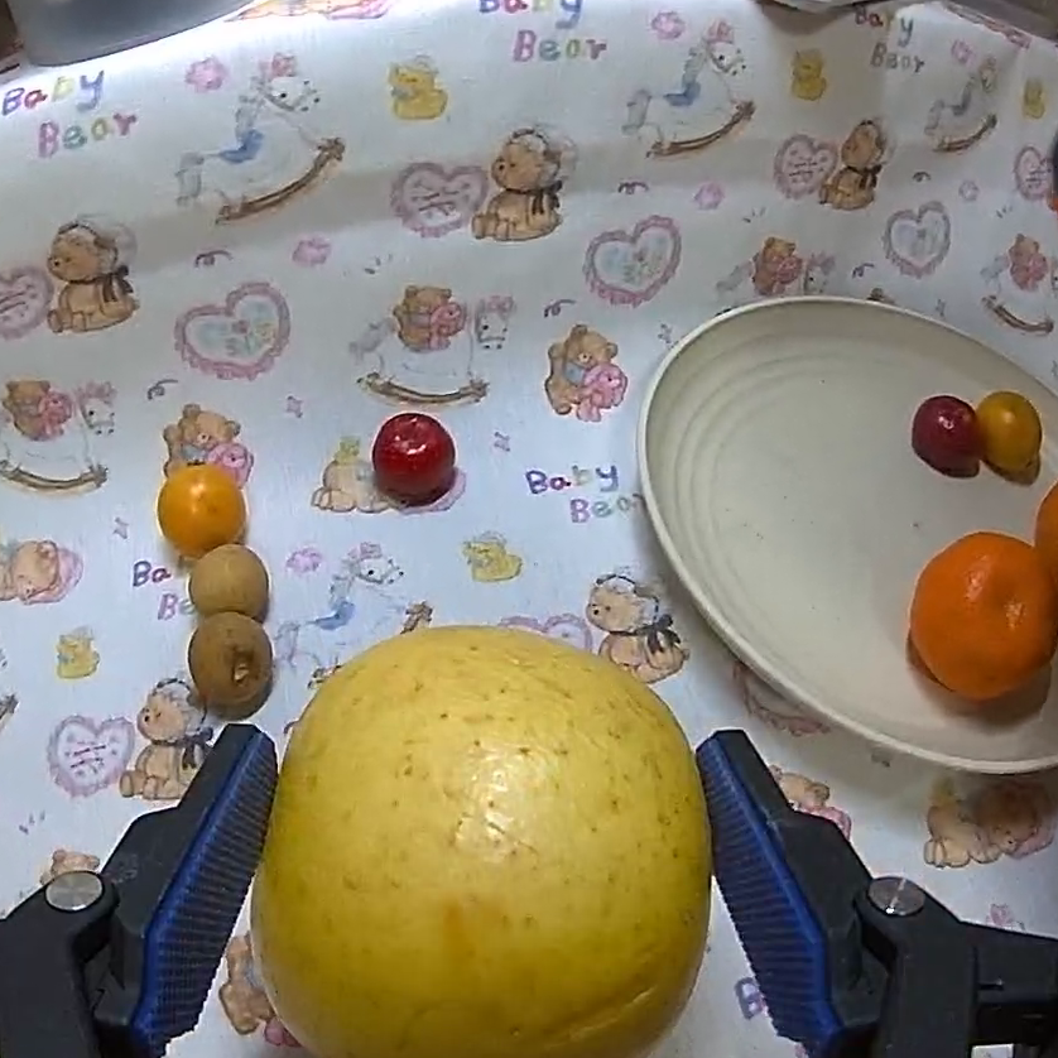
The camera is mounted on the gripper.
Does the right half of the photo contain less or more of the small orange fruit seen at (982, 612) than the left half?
More
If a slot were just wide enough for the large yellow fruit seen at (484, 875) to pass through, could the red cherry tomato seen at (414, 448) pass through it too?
Yes
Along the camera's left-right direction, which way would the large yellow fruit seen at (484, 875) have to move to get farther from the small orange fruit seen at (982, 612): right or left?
Left
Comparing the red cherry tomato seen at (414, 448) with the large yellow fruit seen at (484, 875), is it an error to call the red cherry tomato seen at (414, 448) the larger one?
Yes
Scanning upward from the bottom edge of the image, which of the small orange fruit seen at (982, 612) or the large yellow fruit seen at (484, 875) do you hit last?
The small orange fruit
